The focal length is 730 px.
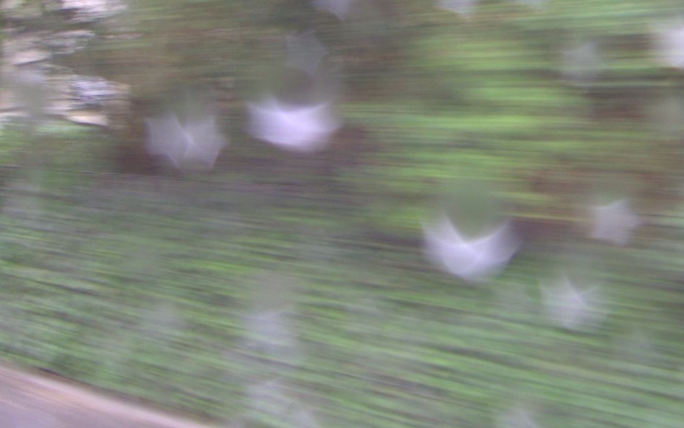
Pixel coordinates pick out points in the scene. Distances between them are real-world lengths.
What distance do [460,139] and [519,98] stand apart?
528 millimetres

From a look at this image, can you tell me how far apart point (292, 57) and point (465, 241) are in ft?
5.29

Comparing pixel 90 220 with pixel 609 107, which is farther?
pixel 90 220

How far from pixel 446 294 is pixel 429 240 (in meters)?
0.38

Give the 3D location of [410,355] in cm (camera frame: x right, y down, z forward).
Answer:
(42, 82, 432)

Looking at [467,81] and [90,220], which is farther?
[90,220]

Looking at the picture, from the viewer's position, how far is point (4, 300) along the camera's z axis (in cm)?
659

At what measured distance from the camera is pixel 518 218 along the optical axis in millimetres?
4192

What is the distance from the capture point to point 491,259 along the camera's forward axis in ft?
14.6

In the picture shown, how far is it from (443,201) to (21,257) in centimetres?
423

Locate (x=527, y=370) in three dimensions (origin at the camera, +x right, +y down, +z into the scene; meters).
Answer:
(1.03, 0.83, 3.94)

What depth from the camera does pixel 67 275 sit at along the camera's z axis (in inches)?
250

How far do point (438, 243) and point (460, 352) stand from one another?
0.65 m

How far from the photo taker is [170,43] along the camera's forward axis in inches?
159

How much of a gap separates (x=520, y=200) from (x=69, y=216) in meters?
4.29

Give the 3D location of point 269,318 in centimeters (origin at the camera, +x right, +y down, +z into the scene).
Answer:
(-48, 68, 496)

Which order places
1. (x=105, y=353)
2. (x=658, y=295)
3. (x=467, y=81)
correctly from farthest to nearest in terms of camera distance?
1. (x=105, y=353)
2. (x=467, y=81)
3. (x=658, y=295)

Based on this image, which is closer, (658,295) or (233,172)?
(658,295)

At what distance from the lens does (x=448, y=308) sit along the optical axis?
4354 mm

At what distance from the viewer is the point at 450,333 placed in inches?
167

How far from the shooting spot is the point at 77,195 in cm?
646

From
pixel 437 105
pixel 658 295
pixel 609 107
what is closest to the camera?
pixel 658 295

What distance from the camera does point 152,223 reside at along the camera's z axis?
600cm
